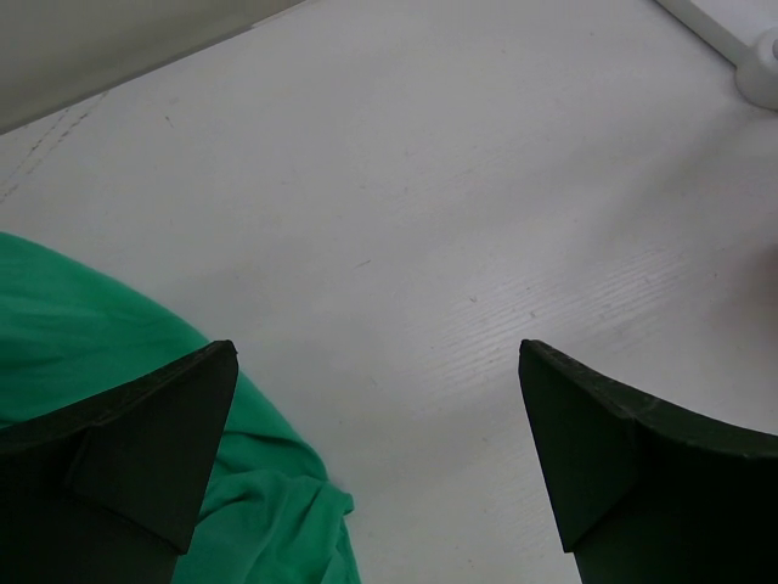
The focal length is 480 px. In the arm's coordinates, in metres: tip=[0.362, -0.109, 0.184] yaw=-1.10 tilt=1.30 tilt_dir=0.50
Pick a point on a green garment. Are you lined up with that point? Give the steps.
Green garment: pixel (79, 335)
Spot straight below the gripper: (413, 428)
Error right in the image ≈ -0.219 m
Error up in the image ≈ 0.057 m
Image right, in the arm's axes = (cos(yaw), sin(yaw)) = (cos(-1.10), sin(-1.10)) = (0.454, -0.891)
Image up, in the arm's axes = (-sin(yaw), cos(yaw)) = (0.891, 0.454)
Move = error right × image right + error up × image up = -0.219 × (0.454, -0.891) + 0.057 × (0.891, 0.454) = (-0.049, 0.221) m
Goal = tip + move = (0.362, -0.109) + (-0.049, 0.221) = (0.313, 0.112) m
Distance to move = √((-0.049)² + 0.221²) = 0.226 m
Lined up (within 0.02 m)? 0.226 ≥ 0.02, so no
